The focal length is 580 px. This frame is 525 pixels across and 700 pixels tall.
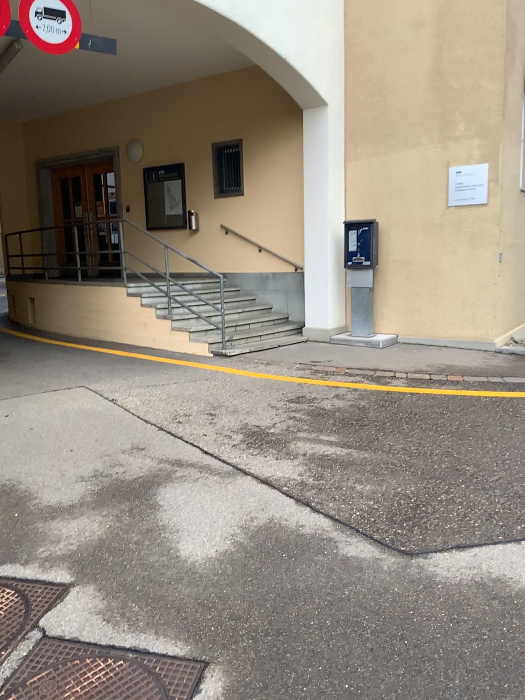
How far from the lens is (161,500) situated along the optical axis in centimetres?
344

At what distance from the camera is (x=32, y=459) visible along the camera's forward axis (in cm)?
403

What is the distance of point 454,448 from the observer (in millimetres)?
4195

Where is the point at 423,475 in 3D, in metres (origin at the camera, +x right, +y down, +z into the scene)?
(1.05, 0.86, 3.75)

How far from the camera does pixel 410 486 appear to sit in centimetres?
360

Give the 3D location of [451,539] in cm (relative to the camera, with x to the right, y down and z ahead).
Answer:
(98, 101, 300)

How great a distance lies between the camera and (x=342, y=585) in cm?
262

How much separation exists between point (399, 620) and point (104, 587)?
4.25 feet

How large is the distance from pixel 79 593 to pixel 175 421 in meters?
2.29

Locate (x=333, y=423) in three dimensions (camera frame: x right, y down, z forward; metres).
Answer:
(0.59, 0.67, 4.75)

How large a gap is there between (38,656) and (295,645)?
98 centimetres

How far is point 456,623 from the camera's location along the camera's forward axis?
2357 mm

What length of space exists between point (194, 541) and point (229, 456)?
1.13m

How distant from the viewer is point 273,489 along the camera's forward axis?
11.8 feet

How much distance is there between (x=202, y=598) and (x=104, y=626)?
16.6 inches

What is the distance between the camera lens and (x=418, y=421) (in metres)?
4.79

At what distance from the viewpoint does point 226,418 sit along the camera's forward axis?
490 centimetres
